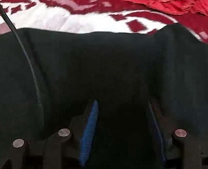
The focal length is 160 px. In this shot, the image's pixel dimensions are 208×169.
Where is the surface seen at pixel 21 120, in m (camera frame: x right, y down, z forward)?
(-0.066, 0.030, 0.110)

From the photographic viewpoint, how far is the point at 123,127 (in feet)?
0.370

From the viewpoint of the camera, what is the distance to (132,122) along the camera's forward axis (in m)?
0.115

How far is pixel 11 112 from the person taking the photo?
11.1 cm

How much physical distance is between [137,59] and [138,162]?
86 millimetres

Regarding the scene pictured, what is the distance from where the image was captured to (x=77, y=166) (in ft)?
0.232

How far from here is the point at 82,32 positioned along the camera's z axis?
181 millimetres

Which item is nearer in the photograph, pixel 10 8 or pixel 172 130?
pixel 172 130

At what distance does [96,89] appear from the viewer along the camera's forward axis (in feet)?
0.408

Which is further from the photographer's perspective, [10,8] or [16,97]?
[10,8]

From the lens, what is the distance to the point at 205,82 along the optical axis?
128mm

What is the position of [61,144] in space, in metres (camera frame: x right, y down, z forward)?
(-0.022, 0.030, 0.073)

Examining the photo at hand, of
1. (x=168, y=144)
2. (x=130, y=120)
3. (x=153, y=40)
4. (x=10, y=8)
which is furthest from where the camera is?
(x=10, y=8)

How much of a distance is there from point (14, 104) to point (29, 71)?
3.1 cm

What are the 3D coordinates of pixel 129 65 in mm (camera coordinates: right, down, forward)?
(22, -16, 133)

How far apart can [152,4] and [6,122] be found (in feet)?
0.807

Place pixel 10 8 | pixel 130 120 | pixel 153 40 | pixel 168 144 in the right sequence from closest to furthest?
pixel 168 144, pixel 130 120, pixel 153 40, pixel 10 8

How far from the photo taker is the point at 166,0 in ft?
0.725

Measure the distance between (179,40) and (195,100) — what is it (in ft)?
0.221

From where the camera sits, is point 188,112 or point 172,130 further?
point 188,112

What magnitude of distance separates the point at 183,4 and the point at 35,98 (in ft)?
0.866

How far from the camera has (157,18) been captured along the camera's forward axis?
202mm

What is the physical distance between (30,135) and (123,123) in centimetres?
7.3
